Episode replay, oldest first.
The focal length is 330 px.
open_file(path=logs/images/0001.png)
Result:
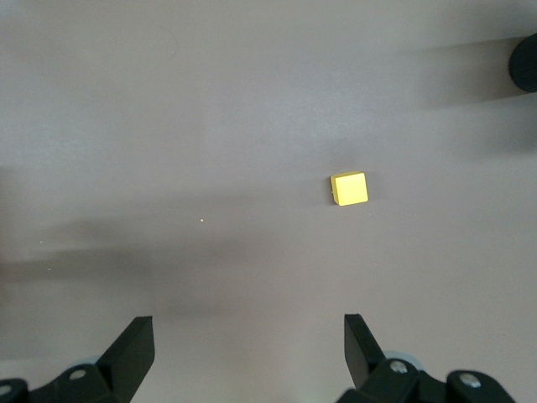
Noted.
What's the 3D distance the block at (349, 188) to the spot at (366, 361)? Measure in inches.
17.7 in

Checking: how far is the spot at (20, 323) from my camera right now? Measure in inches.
25.4 in

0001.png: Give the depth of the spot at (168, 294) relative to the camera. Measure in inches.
24.9 in

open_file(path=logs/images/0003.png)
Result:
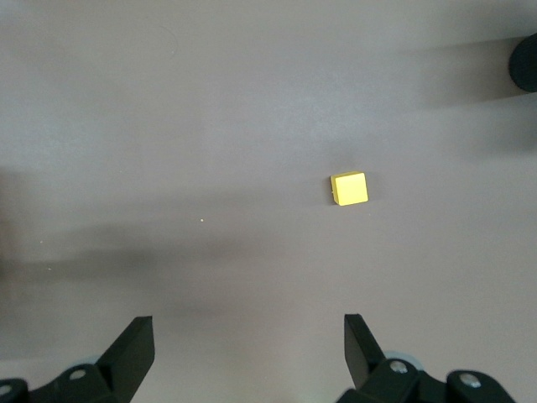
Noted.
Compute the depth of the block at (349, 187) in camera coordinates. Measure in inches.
21.6 in

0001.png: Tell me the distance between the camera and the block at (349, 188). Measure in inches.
21.6 in

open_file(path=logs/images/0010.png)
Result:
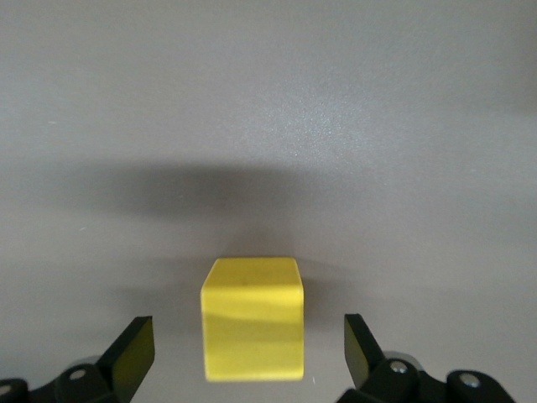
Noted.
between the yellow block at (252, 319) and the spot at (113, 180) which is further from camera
The spot at (113, 180)

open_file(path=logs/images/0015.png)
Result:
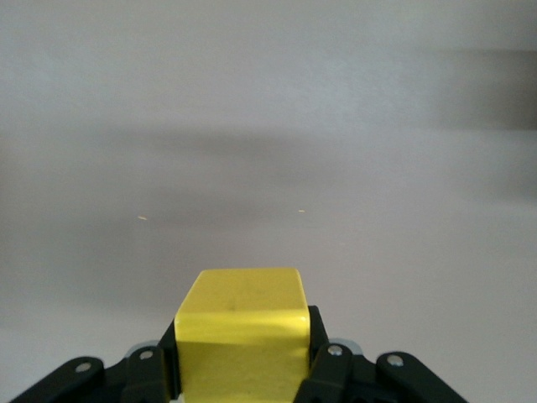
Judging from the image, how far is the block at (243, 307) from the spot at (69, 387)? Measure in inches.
2.3 in

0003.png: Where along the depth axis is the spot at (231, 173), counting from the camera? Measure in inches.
23.4 in

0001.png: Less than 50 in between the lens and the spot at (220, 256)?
Yes

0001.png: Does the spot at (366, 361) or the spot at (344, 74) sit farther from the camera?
The spot at (344, 74)

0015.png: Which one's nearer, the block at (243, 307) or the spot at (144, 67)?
The block at (243, 307)

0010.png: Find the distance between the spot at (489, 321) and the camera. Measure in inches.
8.3 in

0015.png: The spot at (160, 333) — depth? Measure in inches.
22.1 in

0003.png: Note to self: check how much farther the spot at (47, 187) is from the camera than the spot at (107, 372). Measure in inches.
19.1 in

